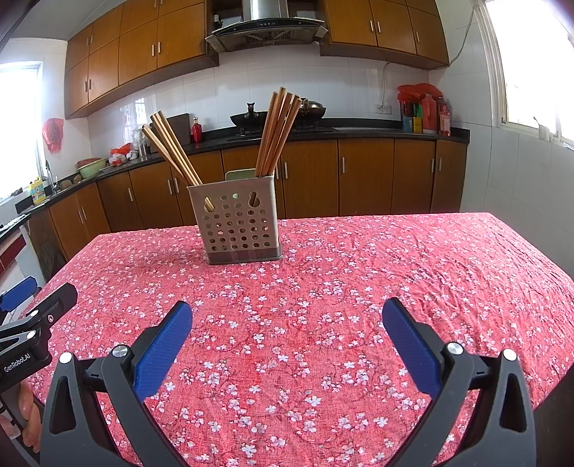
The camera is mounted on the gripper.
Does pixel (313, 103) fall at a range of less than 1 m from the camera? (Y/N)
N
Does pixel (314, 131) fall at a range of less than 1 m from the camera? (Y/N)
N
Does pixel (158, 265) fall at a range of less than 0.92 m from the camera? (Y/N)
Y
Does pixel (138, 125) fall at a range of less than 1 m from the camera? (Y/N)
N
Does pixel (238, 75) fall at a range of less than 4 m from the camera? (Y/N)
Y
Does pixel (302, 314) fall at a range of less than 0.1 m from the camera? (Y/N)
N
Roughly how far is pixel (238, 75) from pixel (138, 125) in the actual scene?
Roughly 1.09 m in a straight line.
